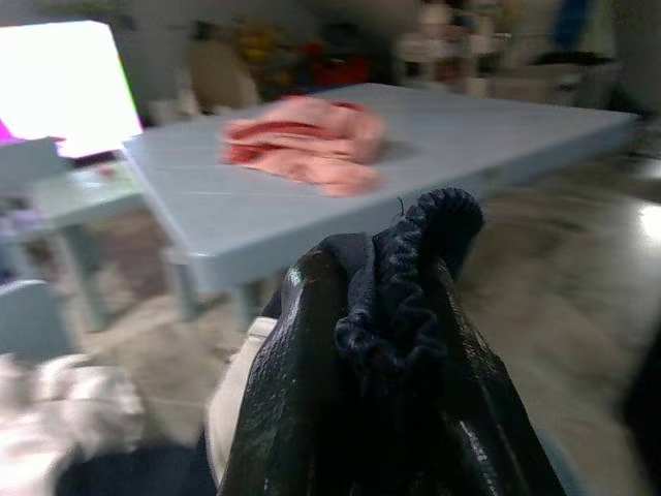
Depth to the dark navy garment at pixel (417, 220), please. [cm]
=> The dark navy garment at pixel (417, 220) sits about 8.3 cm away.
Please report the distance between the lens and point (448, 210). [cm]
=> It's 8.7 cm away.
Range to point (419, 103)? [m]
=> It's roughly 0.916 m from the lens.
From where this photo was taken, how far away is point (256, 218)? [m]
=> It's roughly 0.454 m from the lens.
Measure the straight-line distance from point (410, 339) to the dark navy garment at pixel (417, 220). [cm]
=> It comes to 2.8 cm.
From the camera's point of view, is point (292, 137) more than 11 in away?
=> Yes.
